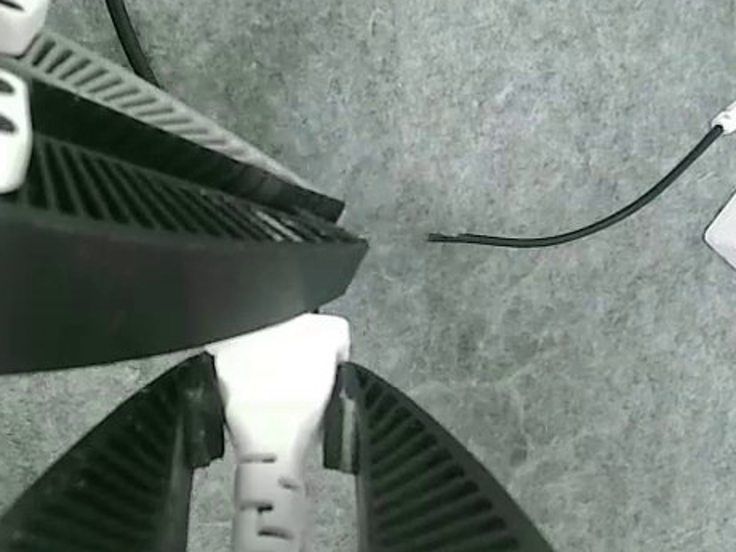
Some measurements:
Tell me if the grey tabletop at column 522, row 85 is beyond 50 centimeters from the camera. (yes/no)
no
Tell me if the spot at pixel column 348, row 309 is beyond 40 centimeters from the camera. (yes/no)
no
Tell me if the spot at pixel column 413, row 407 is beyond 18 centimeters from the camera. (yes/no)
no
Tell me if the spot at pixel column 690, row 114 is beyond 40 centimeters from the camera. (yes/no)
no
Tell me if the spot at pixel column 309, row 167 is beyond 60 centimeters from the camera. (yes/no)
no
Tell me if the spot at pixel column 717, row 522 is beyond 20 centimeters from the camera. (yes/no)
yes
